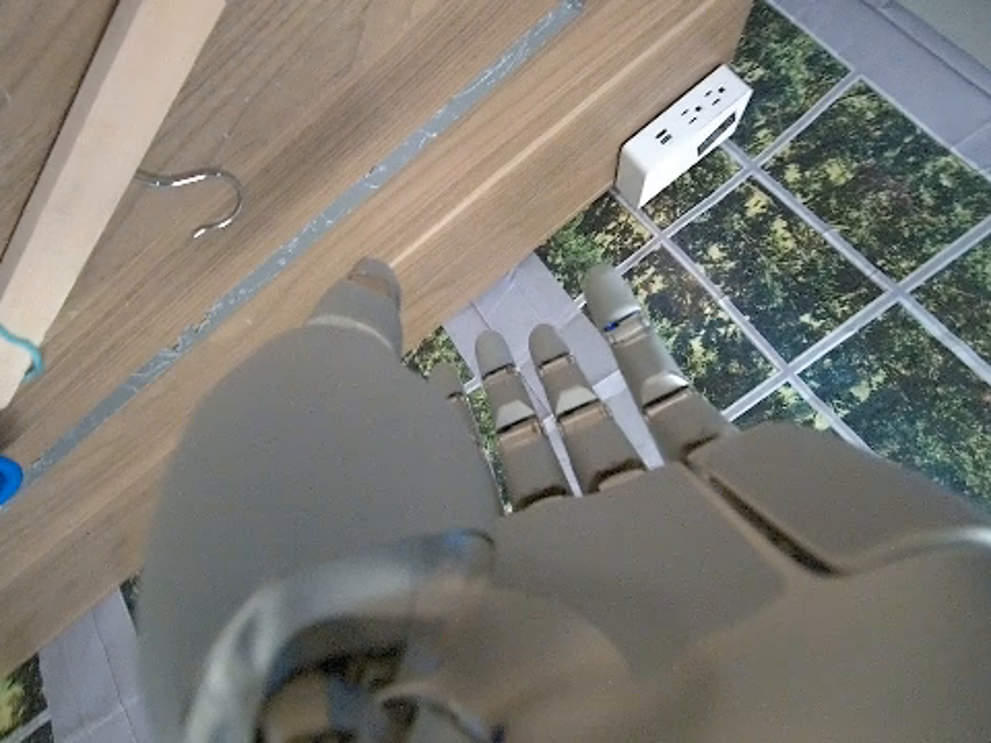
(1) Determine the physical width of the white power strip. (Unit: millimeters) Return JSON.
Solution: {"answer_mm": 68}
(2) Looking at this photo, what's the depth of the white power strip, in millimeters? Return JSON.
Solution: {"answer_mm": 501}
